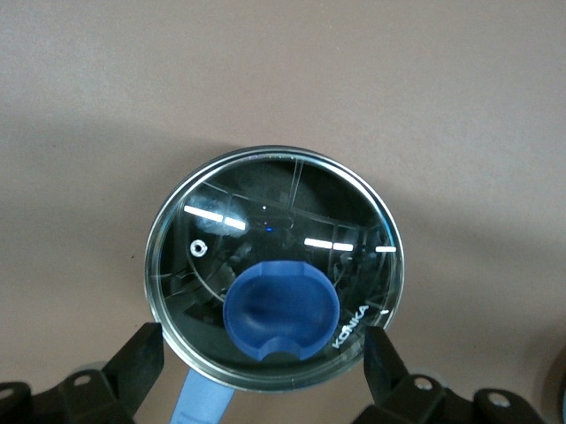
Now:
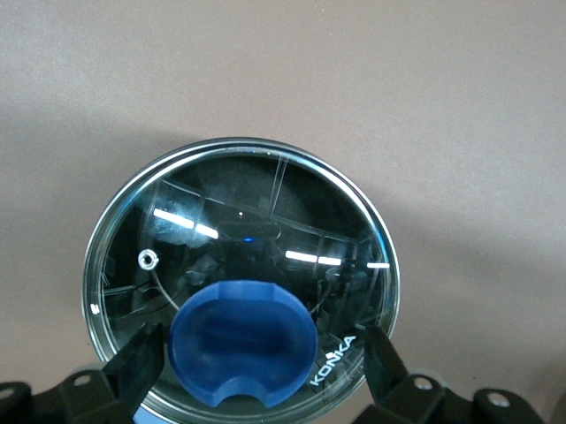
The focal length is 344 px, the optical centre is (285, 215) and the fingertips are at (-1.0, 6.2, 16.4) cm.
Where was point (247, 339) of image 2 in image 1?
[283, 307]
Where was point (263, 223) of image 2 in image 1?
[284, 215]
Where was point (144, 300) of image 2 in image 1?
[182, 284]
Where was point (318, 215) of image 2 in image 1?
[332, 207]
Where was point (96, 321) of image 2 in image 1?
[156, 299]
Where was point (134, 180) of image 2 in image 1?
[183, 185]
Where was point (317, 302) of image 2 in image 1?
[334, 281]
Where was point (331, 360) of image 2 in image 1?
[348, 326]
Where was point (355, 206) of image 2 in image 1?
[364, 198]
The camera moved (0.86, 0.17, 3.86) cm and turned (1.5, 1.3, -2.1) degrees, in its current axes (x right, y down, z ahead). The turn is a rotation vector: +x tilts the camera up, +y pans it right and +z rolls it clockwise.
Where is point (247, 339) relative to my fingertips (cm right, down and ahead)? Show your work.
Same point in image 1: (283, 307)
Lens distortion: small
Corrected for the turn = (283, 307) rotated by (-1.5, -1.3, 2.1) degrees = (272, 316)
Shift in x = 272 - 247 = 25 px
Pixels from centre = 272 - 285 = -13 px
Depth = (focal length · move right - pixels from centre · move ahead) / shift = (344 · 0.86 - (-13) · 3.86) / 25 = (295.84 - (-50.18)) / 25 = 346.02 / 25 = 13.8 cm
Right of the camera = (x - centre x) · depth / focal length = (247 - 285) · 13.8 / 344 = -1.5 cm
Down from the camera = (y - centre y) · depth / focal length = (339 - 215) · 13.8 / 344 = 5.0 cm
Offset = (right, down, depth) - fingertips = (-1.5, 5.0, 13.8) - (-1.0, 6.2, 16.4) = (-0.5, -1.2, -2.6) cm
Between the fingers? maybe
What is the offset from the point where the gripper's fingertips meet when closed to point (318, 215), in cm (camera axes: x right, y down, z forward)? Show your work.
Same point in image 1: (332, 207)
Lens distortion: small
Corrected for the turn = (332, 207) rotated by (-1.5, -1.3, 2.1) degrees = (324, 218)
Shift in x = 324 - 318 = 6 px, too small to triangulate
Depth by eye ≈ 21.0 cm
Right of the camera = (x - centre x) · depth / focal length = (318 - 285) · 21.0 / 344 = 2.0 cm
Down from the camera = (y - centre y) · depth / focal length = (215 - 215) · 21.0 / 344 = 0.0 cm
Offset = (right, down, depth) - fingertips = (2.0, 0.0, 21.0) - (-1.0, 6.2, 16.4) = (3.0, -6.2, 4.6) cm
Between the fingers? no
